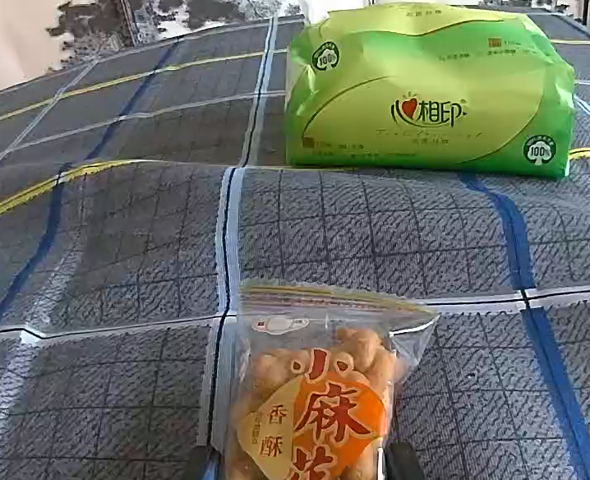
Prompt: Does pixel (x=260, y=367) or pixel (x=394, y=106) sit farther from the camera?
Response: pixel (x=394, y=106)

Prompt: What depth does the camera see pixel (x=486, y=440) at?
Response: 13.8 cm

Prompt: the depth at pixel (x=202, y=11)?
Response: 98.7 cm

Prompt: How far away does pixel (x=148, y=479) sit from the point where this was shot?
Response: 13.6 cm

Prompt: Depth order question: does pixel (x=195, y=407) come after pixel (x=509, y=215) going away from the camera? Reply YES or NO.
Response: NO

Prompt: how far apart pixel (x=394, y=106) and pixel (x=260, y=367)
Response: 16.8 cm

